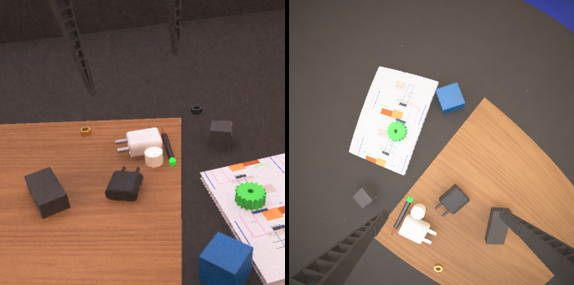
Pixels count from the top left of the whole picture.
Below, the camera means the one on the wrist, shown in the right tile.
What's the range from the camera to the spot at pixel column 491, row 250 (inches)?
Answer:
From the viewpoint of this photo, the spot at pixel column 491, row 250 is 11.5 inches away.
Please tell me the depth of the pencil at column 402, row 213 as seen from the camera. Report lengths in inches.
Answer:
The pencil at column 402, row 213 appears at a camera distance of 11.9 inches.
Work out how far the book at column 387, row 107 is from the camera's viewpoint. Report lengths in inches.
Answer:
The book at column 387, row 107 appears at a camera distance of 12.1 inches.
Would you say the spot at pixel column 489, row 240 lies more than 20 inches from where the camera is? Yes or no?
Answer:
No
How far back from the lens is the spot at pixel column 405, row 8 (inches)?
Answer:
As far as I can tell, the spot at pixel column 405, row 8 is 12.3 inches from the camera.
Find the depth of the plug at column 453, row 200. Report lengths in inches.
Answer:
Measured from the camera, the plug at column 453, row 200 is 11.2 inches away.
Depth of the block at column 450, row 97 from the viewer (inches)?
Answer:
Looking through the camera, the block at column 450, row 97 is about 10.5 inches away.
